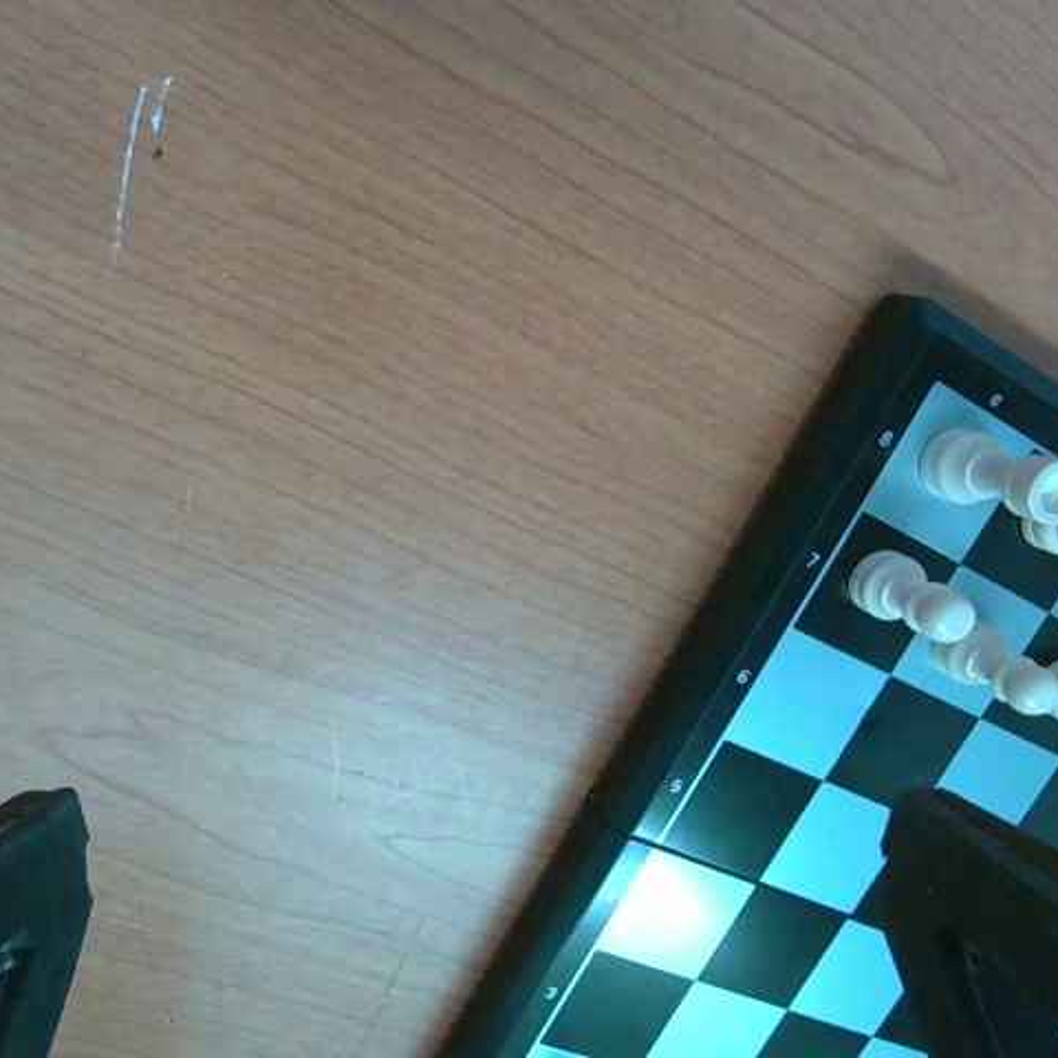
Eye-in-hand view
Roughly how long would you say the pawn located at (891,585) is? Measure in cm.
2.8 cm
Which of the pawn located at (891,585) and the square chessboard is at the greater distance from the camera?
the square chessboard
